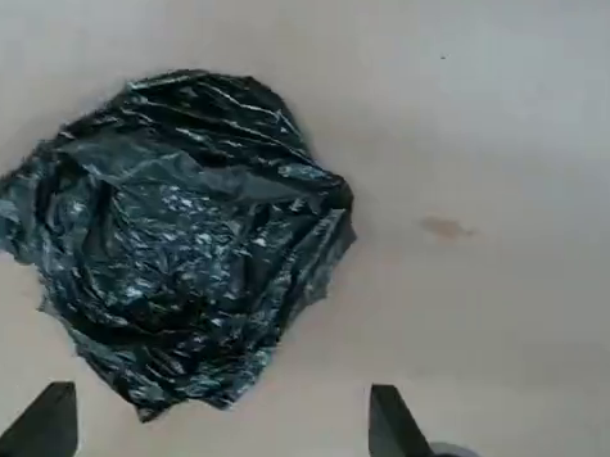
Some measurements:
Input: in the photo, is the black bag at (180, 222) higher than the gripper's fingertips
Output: Yes.
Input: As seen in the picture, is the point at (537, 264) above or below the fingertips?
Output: Above.
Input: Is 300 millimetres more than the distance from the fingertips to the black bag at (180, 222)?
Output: No.
